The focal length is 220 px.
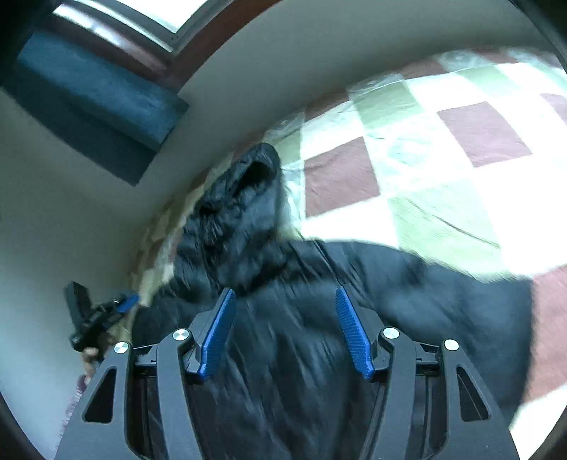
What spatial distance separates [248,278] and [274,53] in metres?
0.43

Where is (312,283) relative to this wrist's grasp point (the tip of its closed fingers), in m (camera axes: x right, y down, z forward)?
(0.020, 0.002, 0.055)

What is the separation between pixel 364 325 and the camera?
0.08 metres

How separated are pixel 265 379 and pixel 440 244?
188mm

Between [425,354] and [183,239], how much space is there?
0.39 metres

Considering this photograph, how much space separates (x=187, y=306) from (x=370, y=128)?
0.37 meters

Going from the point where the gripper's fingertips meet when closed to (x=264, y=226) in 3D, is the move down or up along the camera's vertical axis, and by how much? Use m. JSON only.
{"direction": "up", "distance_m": 0.050}

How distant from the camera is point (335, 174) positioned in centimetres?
25.6

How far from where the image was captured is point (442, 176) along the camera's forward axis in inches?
6.56

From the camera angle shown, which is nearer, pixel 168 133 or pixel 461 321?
pixel 461 321

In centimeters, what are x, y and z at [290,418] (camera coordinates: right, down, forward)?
(0.3, 14.2, 13.0)

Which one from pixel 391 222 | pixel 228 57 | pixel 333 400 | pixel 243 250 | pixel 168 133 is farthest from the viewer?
pixel 168 133

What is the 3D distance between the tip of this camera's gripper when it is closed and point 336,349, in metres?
0.06

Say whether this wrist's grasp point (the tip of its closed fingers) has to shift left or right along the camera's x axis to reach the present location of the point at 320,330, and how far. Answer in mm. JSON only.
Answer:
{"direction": "right", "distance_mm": 25}

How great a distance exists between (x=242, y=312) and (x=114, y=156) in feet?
1.79

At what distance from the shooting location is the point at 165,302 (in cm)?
34.8

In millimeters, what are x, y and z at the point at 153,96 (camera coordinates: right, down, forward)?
(-316, -338, 365)

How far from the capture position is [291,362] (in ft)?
0.52

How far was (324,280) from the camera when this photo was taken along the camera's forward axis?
178 mm

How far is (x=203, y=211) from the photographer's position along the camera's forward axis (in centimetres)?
36.4

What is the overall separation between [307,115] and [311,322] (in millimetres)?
360

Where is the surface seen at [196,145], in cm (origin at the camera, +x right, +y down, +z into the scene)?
(-24.9, -25.6, 52.6)

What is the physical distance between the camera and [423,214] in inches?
6.62

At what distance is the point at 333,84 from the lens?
1.204 ft

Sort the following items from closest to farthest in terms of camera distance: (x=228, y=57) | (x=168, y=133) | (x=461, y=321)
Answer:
(x=461, y=321), (x=228, y=57), (x=168, y=133)

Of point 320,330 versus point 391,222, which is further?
point 391,222

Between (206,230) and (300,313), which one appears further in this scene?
(206,230)
